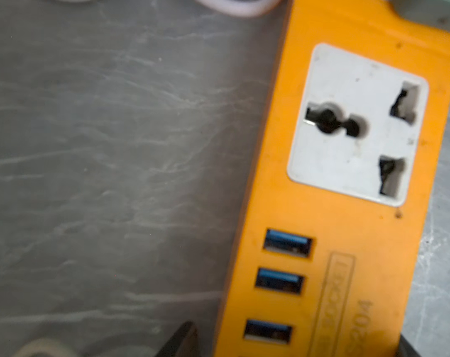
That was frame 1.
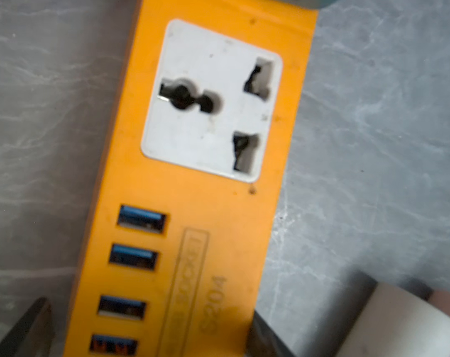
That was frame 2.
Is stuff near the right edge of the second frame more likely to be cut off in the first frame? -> Yes
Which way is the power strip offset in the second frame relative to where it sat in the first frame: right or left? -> Left
